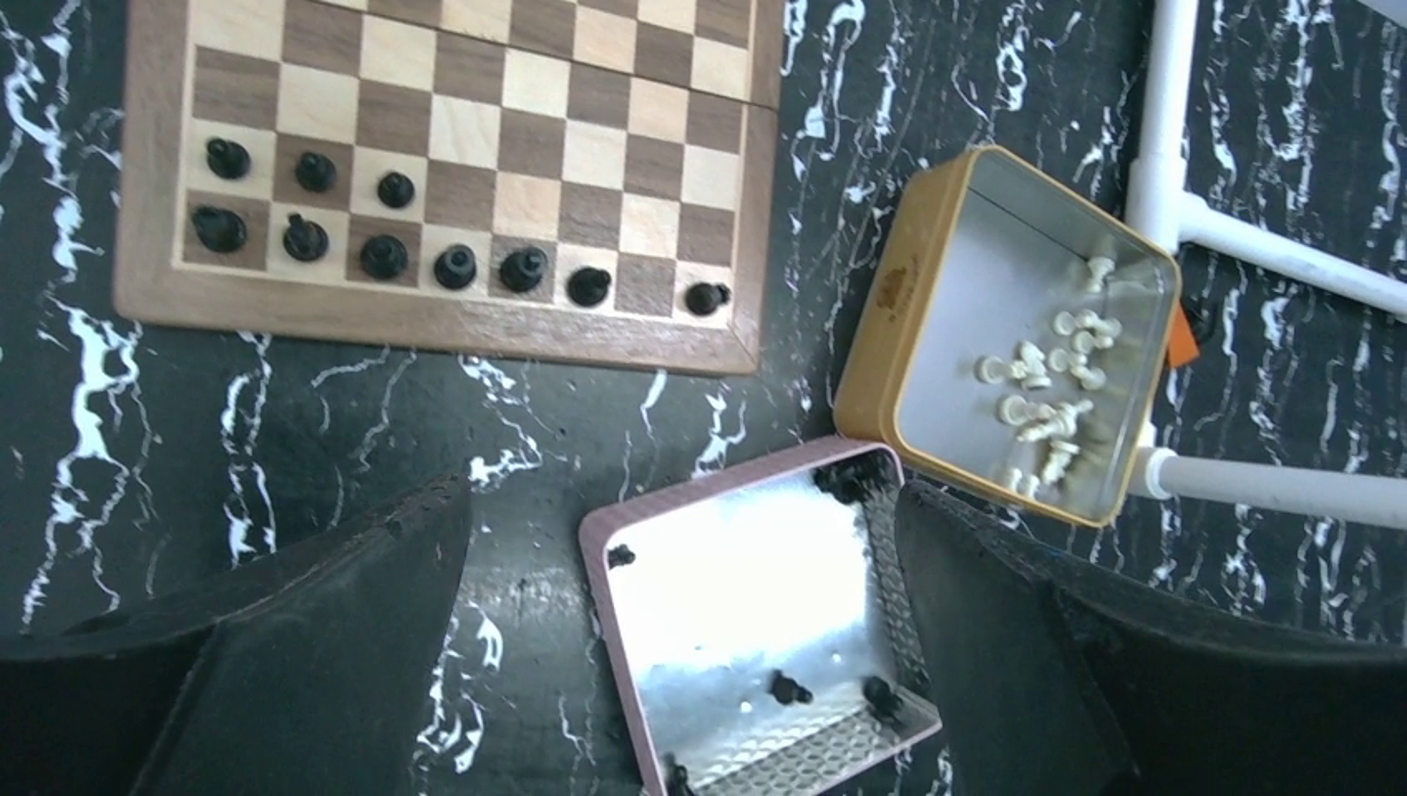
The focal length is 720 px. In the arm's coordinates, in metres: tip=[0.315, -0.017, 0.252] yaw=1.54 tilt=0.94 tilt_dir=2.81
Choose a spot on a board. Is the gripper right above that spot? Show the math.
Board: pixel (569, 116)
Where the gripper would land: (512, 439)
Offset right in the image ≈ 0.021 m
Offset up in the image ≈ 0.158 m
Image right, in the arm's axes = (cos(yaw), sin(yaw)) = (cos(1.54), sin(1.54)) = (0.031, 1.000)
Image up, in the arm's axes = (-sin(yaw), cos(yaw)) = (-1.000, 0.031)
Move = offset right × image right + offset up × image up = 0.021 × (0.031, 1.000) + 0.158 × (-1.000, 0.031) = (-0.157, 0.026) m
Goal = tip + move = (0.315, -0.017) + (-0.157, 0.026) = (0.158, 0.009) m
Length of the move = √((-0.157)² + 0.026²) = 0.159 m
Lined up (within 0.02 m)? 0.159 ≥ 0.02, so no
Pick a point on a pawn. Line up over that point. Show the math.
Pawn: pixel (588, 286)
Where the gripper would land: (512, 439)
Offset right in the image ≈ 0.030 m
Offset up in the image ≈ 0.075 m
Image right, in the arm's axes = (cos(yaw), sin(yaw)) = (cos(1.54), sin(1.54)) = (0.031, 1.000)
Image up, in the arm's axes = (-sin(yaw), cos(yaw)) = (-1.000, 0.031)
Move = offset right × image right + offset up × image up = 0.030 × (0.031, 1.000) + 0.075 × (-1.000, 0.031) = (-0.074, 0.032) m
Goal = tip + move = (0.315, -0.017) + (-0.074, 0.032) = (0.241, 0.015) m
Length of the move = √((-0.074)² + 0.032²) = 0.081 m
Lined up to begin with (within 0.02 m)? 0.081 ≥ 0.02, so no
